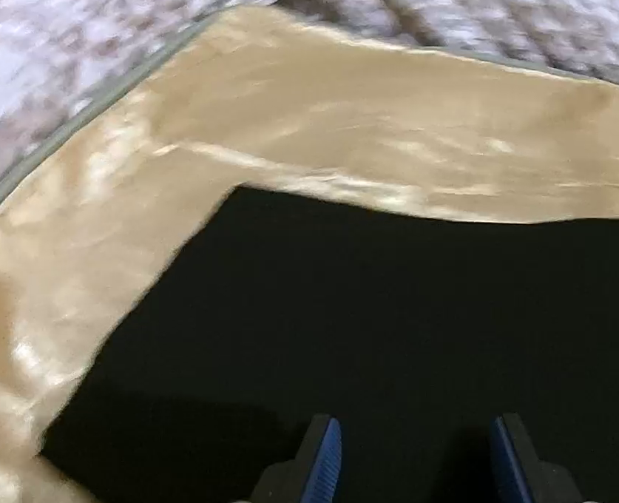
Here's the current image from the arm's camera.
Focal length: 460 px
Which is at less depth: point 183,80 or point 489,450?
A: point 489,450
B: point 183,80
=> A
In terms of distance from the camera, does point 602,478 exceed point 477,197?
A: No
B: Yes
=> A
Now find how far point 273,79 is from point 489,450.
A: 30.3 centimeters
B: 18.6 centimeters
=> A
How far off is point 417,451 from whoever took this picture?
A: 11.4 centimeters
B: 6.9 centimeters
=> A
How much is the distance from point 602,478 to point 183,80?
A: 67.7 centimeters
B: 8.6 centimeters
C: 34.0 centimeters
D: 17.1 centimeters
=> C
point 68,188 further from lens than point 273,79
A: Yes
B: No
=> B
